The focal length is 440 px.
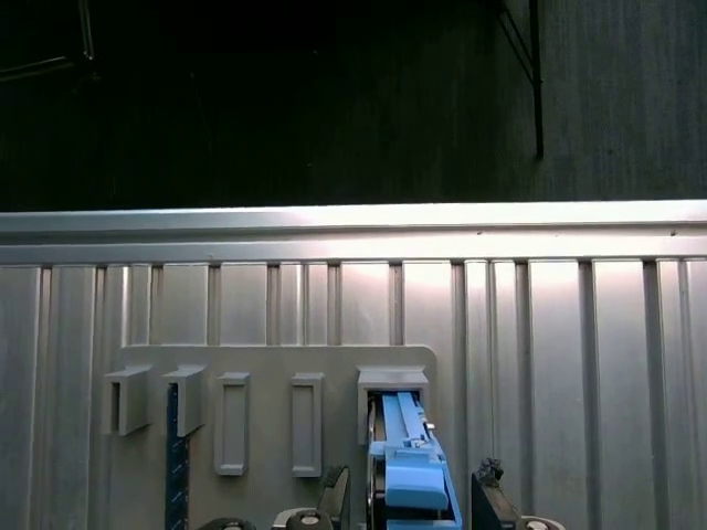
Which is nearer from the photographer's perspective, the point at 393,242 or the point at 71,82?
the point at 393,242

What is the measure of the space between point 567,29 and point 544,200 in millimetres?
427

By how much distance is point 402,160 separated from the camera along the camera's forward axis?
1.058 meters

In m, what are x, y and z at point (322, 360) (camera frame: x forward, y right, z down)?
(0.268, -0.019, 0.055)

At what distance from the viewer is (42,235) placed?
0.919 ft

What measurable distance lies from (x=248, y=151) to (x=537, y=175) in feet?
2.317

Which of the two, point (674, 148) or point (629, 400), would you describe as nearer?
point (629, 400)

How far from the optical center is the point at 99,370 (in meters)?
0.278

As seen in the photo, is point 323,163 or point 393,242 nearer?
point 393,242

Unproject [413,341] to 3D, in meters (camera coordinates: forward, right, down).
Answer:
(0.275, 0.038, 0.045)

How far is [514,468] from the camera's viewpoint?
27.2 cm

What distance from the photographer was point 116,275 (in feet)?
0.917

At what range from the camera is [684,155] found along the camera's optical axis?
103.5 cm

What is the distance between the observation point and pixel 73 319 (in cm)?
28.0

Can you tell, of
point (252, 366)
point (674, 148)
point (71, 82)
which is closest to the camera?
point (252, 366)

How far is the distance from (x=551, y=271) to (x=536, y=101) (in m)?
0.875

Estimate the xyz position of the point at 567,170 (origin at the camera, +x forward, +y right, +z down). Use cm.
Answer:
(104.1, 51.3, -23.8)

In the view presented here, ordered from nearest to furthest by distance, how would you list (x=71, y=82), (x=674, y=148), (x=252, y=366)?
(x=252, y=366)
(x=674, y=148)
(x=71, y=82)

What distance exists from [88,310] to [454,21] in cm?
109.3

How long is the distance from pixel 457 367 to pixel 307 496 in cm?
12.2

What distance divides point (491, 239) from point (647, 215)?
3.93 inches

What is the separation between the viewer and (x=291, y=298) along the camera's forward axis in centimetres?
27.7

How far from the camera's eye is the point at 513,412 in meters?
0.273
